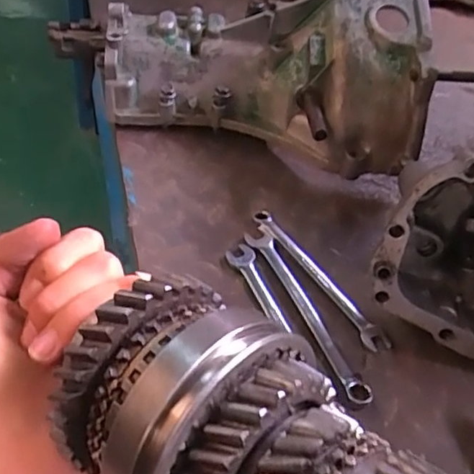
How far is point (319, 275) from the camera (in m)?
0.45
